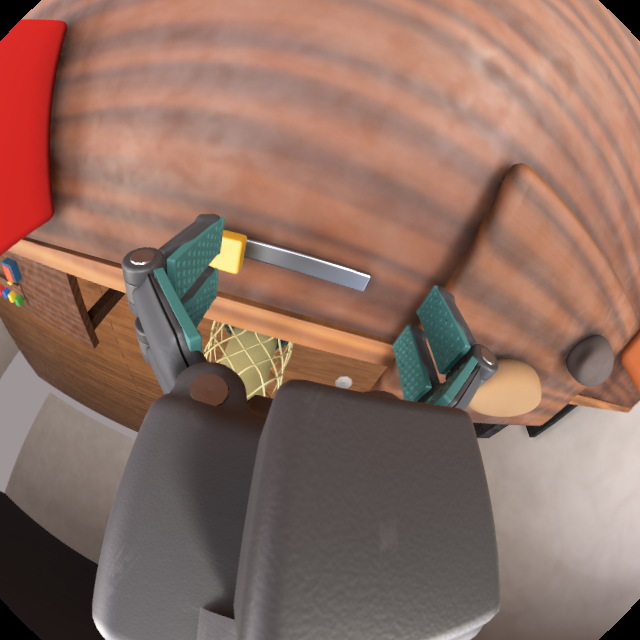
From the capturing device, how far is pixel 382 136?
165mm

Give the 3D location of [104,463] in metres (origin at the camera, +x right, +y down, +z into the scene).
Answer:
(-5.297, 3.527, 3.972)

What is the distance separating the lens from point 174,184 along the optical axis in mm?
194

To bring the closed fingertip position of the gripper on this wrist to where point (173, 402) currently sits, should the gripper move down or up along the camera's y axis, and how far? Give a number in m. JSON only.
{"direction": "down", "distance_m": 0.032}

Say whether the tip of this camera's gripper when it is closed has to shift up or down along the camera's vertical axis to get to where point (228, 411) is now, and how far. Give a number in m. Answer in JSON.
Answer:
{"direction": "down", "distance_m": 0.034}

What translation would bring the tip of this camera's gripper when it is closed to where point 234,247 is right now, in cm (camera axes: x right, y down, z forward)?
(-7.5, -4.6, 7.2)

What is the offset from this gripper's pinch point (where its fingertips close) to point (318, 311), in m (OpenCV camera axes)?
(-0.002, 0.007, 0.153)

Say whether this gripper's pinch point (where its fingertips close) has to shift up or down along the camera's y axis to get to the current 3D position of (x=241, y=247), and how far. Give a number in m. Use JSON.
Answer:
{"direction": "up", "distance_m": 0.046}

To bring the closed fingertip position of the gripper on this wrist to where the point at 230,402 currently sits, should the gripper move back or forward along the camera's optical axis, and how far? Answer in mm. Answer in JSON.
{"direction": "back", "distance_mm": 87}

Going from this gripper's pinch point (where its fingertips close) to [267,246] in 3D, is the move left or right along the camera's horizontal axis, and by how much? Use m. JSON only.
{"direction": "left", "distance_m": 0.050}

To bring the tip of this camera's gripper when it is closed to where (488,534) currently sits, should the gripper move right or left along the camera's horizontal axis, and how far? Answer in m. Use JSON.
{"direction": "right", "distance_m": 0.021}

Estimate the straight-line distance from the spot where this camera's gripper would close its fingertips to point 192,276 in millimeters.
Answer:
66

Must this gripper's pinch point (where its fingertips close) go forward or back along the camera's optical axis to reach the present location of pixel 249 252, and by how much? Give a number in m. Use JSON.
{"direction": "forward", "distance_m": 0.099}

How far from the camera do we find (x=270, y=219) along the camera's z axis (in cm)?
22.0

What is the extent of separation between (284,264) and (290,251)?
15mm

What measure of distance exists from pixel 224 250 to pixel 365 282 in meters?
0.14

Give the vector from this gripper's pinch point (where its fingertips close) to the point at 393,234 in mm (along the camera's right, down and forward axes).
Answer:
(68, -63, 87)

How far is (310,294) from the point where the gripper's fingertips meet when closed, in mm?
139

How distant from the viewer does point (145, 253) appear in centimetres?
7.1
